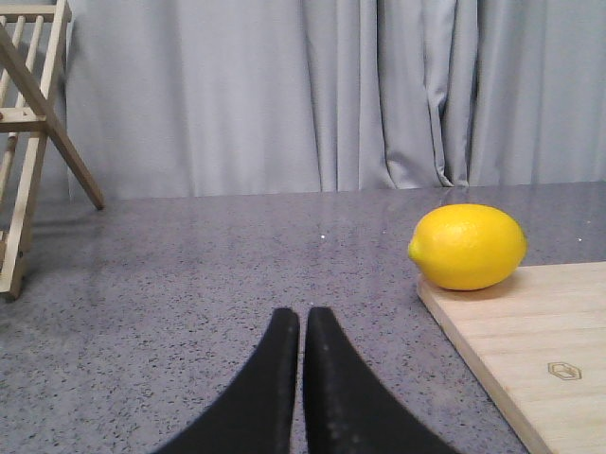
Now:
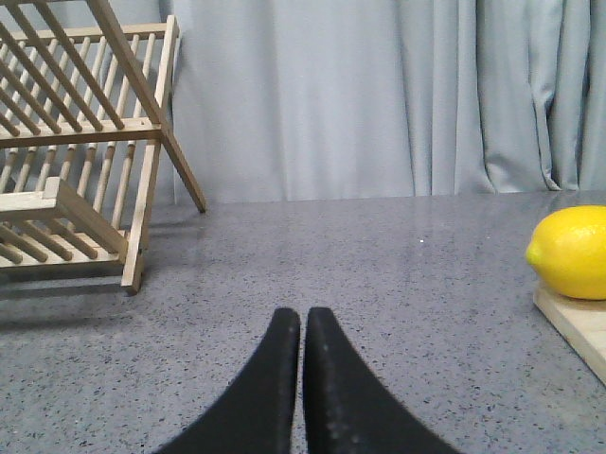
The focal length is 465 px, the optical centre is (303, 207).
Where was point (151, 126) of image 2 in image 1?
[34, 117]
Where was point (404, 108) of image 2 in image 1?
[311, 105]
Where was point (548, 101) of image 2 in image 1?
[441, 103]
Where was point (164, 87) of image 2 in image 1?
[51, 74]
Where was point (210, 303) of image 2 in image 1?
[98, 307]
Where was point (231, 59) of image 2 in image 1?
[130, 47]
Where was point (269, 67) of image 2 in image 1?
[172, 58]
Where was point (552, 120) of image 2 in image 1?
[445, 121]
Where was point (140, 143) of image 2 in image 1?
[23, 135]
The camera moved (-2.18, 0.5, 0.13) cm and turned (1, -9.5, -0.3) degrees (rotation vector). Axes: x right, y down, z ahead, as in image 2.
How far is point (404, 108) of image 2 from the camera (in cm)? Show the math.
Match in image 1: (311, 105)
Lens distortion: small
With the camera's turn undone = (311, 105) rotated by (-1, 9.5, 0.3) degrees = (389, 112)
Parallax in x = 389 - 404 = -15 px
Pixels from centre = 389 - 303 = 86 px
Depth = (focal length · move right - pixels from centre · move ahead) / parallax = (465 · (-2.18) - 86 · 0.13) / (-15) = (-1013.7 - 11.18) / (-15) = -1024.88 / (-15) = 68.3 cm
